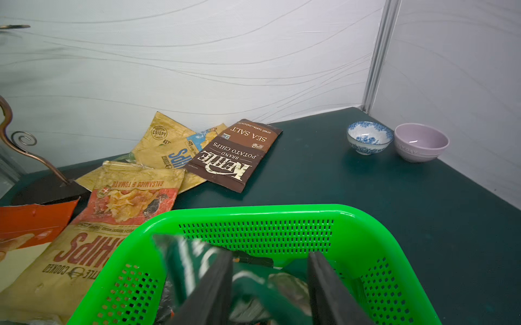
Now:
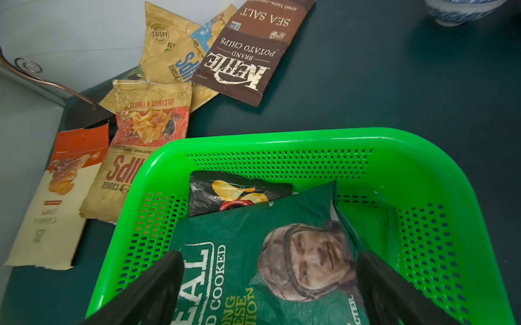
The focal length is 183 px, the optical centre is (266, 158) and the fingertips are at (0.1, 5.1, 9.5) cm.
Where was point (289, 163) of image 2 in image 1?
[267, 234]
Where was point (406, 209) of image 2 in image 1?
[365, 272]
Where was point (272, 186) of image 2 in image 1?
[255, 258]
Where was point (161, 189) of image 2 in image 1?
[140, 262]
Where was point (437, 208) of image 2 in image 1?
[382, 261]
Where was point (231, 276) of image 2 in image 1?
out of view
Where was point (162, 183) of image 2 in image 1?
[143, 255]
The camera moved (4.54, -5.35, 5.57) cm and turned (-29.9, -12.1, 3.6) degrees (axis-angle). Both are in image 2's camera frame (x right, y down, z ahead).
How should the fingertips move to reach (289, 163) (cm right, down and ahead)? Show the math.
In image 1: (267, 234)
Lens distortion: small, but non-square pixels can throw off triangulation
Estimated depth ≈ 24.7 cm
Right of the camera = (x - centre x) × depth / focal length = (289 - 266) × 24.7 / 183 = 3.1 cm
Down from the camera = (y - centre y) × depth / focal length = (163 - 158) × 24.7 / 183 = 0.7 cm
Offset = (right, down, depth) - fingertips = (3.1, 0.7, 24.7) - (0.1, 5.1, 9.5) = (3.0, -4.4, 15.2) cm
Is that point where the fingertips would close? no
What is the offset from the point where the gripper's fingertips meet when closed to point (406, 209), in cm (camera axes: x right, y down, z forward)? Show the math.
In image 1: (365, 272)
Lens distortion: small, but non-square pixels can throw off triangulation
Estimated depth ≈ 21.1 cm
Right of the camera ≈ 16.2 cm
Down from the camera ≈ 5.5 cm
Offset = (right, down, depth) - fingertips = (16.2, 5.5, 21.1) - (0.1, 5.1, 9.5) = (16.1, 0.4, 11.6) cm
Is that point where the fingertips would close? no
